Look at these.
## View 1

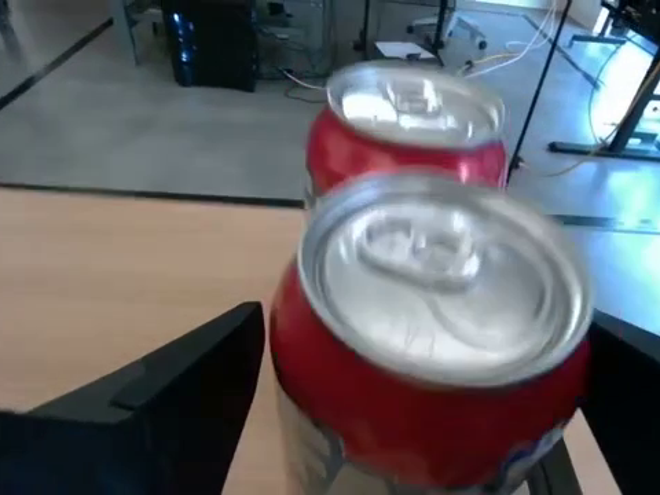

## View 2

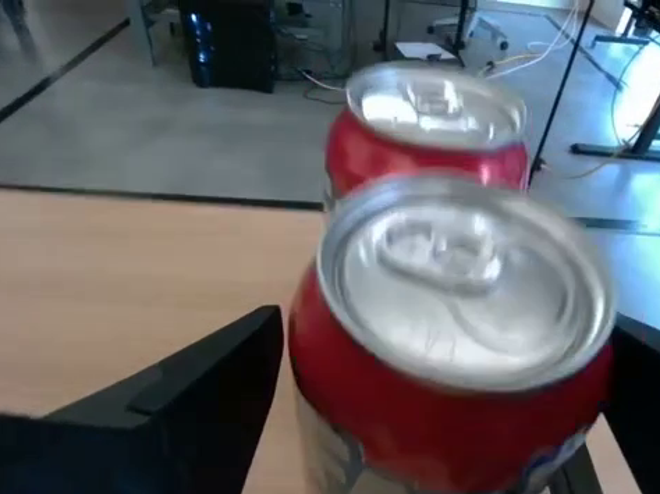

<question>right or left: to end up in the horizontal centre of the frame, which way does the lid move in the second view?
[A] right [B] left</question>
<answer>B</answer>
